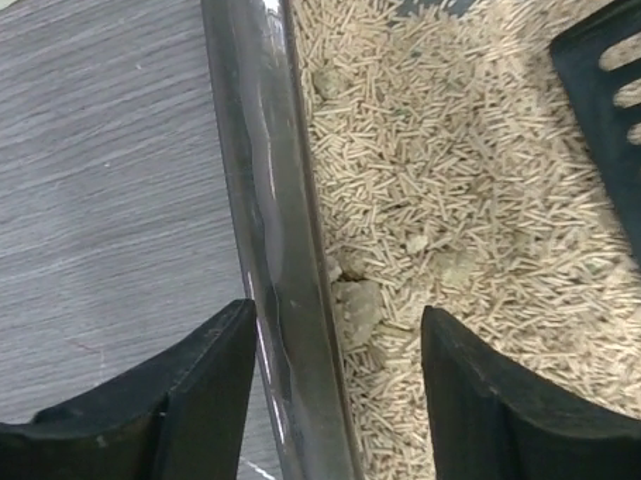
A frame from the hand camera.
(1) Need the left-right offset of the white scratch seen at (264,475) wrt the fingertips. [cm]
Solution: 3.2 left
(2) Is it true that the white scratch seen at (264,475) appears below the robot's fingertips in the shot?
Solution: yes
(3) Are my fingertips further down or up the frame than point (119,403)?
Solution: up
